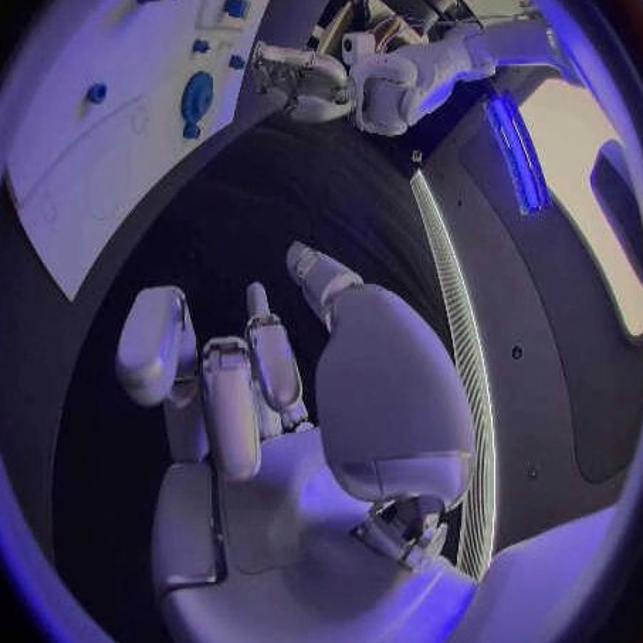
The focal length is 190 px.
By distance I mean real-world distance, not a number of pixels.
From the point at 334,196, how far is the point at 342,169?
402mm

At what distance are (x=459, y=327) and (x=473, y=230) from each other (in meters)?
0.831

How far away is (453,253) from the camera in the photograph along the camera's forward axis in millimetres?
1581

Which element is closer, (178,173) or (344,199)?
(178,173)

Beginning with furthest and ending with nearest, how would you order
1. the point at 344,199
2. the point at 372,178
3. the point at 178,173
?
the point at 372,178 > the point at 344,199 > the point at 178,173

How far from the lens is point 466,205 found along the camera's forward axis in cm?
156.6

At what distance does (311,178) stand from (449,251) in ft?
4.816

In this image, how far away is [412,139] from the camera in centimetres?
216.7

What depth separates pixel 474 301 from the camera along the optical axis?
4.260 ft

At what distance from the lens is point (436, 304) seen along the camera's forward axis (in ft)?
4.797

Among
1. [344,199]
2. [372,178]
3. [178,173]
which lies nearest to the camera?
[178,173]

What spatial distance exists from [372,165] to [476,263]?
4.303ft

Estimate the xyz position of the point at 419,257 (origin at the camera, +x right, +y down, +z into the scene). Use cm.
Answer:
(89.0, -46.1, 157.8)

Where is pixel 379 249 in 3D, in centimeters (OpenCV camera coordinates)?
(38.7, -38.3, 120.7)

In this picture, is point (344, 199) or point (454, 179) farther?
point (454, 179)

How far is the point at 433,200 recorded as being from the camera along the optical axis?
203.9 cm

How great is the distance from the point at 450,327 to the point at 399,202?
3.786 feet

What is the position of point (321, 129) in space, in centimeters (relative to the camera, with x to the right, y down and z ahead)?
(1.3, -141.9, 143.5)

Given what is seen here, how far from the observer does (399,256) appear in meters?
1.342

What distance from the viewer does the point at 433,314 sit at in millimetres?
1367

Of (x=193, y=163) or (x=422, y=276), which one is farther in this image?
(x=422, y=276)

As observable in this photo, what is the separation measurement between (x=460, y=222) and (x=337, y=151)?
4.532ft

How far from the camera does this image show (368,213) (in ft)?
4.225
